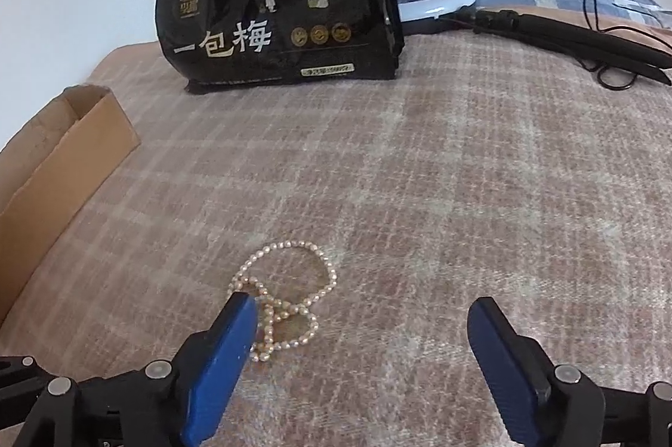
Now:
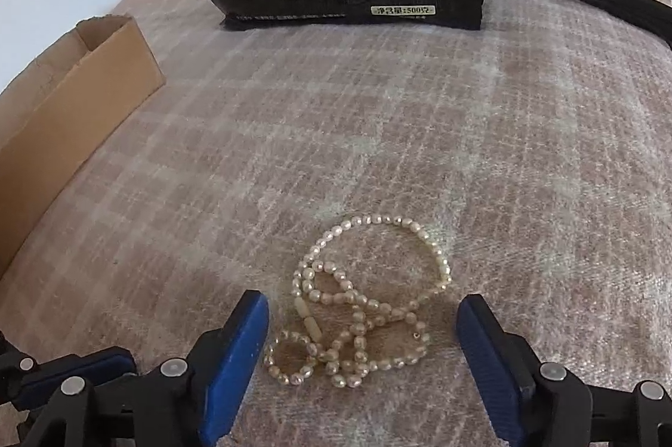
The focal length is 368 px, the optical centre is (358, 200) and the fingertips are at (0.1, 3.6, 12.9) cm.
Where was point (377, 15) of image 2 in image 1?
[307, 76]
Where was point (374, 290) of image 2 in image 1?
[283, 294]
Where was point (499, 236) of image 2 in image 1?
[377, 250]
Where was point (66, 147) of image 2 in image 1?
[63, 199]
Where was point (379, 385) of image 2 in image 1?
[282, 359]
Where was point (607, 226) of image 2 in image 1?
[472, 236]
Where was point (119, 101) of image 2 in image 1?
[104, 160]
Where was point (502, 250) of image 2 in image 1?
[378, 261]
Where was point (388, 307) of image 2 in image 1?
[290, 305]
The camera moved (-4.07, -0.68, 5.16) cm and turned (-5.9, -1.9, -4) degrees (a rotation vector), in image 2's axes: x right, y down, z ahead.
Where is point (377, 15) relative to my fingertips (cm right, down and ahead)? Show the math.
In image 1: (307, 76)
Lens distortion: too large to triangulate
Depth ≈ 24.9 cm
Right of the camera ≈ 1.4 cm
Down from the camera ≈ -13.8 cm
From the fingertips = (right, down, depth) - fingertips = (1.4, -13.8, 24.9) - (0.1, 3.6, 12.9) = (1.3, -17.4, 12.0) cm
Is that point where the fingertips would close? no
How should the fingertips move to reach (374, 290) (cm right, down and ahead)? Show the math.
In image 1: (283, 294)
Lens distortion: small
Corrected for the turn = (283, 294) rotated by (5.9, 1.9, 4) degrees = (292, 249)
Shift in x = 292 - 374 = -82 px
Pixels from centre = 292 - 358 = -66 px
Depth = (focal length · move right - pixels from centre · move ahead) / shift = (368 · (-4.07) - (-66) · 5.16) / (-82) = (-1497.76 - (-340.56)) / (-82) = -1157.2 / (-82) = 14.1 cm
Right of the camera = (x - centre x) · depth / focal length = (374 - 358) · 14.1 / 368 = 0.6 cm
Down from the camera = (y - centre y) · depth / focal length = (290 - 200) · 14.1 / 368 = 3.4 cm
From the fingertips = (right, down, depth) - fingertips = (0.6, 3.4, 14.1) - (0.1, 3.6, 12.9) = (0.5, -0.2, 1.2) cm
Is that point where the fingertips would close? maybe
